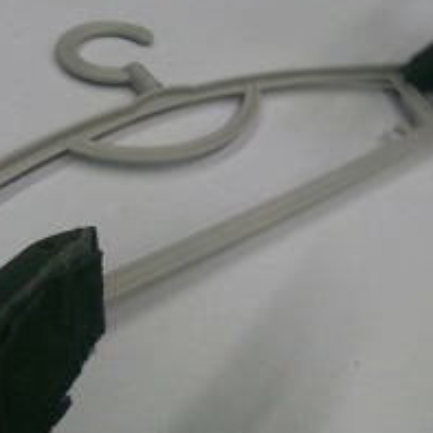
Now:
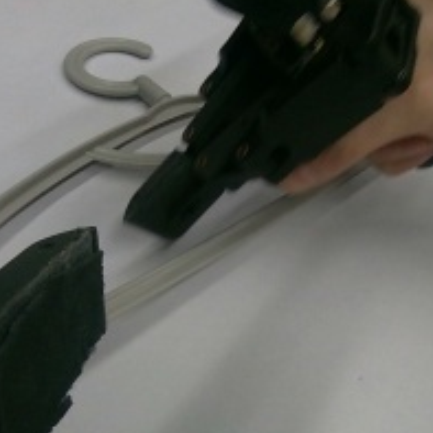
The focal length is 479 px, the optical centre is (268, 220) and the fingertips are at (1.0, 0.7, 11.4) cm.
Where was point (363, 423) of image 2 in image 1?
[362, 413]
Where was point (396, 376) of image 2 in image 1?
[396, 367]
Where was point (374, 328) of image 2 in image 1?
[374, 317]
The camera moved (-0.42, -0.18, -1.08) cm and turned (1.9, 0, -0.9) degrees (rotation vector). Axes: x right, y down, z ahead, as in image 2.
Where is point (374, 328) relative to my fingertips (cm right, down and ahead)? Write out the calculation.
Match in image 1: (374, 317)
Lens distortion: small
With the camera's turn undone = (374, 317) rotated by (-1.9, 0, 0.9) degrees = (373, 335)
Parallax in y = 335 - 328 = 7 px, too small to triangulate
Depth by eye ≈ 22.9 cm
Right of the camera = (x - centre x) · depth / focal length = (374 - 268) · 22.9 / 479 = 5.1 cm
Down from the camera = (y - centre y) · depth / focal length = (328 - 220) · 22.9 / 479 = 5.2 cm
From the fingertips = (right, down, depth) - fingertips = (5.1, 5.2, 22.9) - (1.0, 0.7, 11.4) = (4.1, 4.5, 11.5) cm
Between the fingers? no
